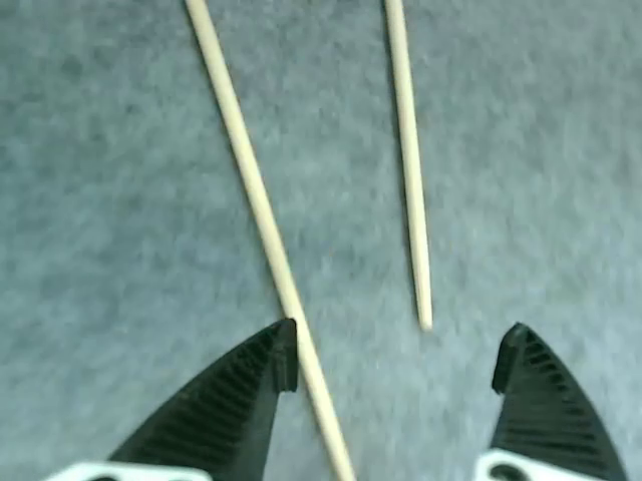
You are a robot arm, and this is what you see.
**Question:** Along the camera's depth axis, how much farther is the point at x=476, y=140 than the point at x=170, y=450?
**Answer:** 0.141 m

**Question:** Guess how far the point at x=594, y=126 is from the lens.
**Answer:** 0.246 m

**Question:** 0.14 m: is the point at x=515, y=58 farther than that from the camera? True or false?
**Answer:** true

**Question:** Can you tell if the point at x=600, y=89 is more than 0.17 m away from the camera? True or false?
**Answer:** true

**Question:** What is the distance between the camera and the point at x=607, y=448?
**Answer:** 0.082 m

